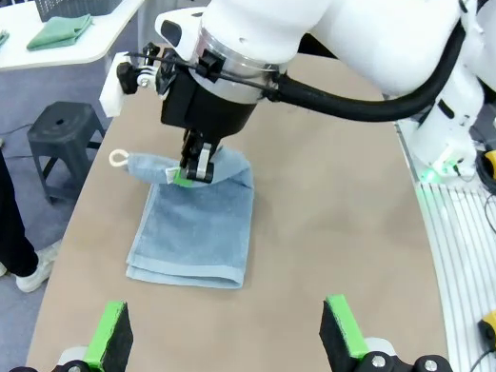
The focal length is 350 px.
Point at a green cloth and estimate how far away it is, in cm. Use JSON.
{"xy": [60, 32], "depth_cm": 82.4}
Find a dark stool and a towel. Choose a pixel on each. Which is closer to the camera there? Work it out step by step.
Dark stool: at (62, 130), depth ≈ 129.5 cm
Towel: at (191, 240), depth ≈ 50.8 cm
Compare the depths: 50.8 < 129.5
Closer to the camera: towel
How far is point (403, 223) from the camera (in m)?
0.543
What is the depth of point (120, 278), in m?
0.470
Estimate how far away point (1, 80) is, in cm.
224.1
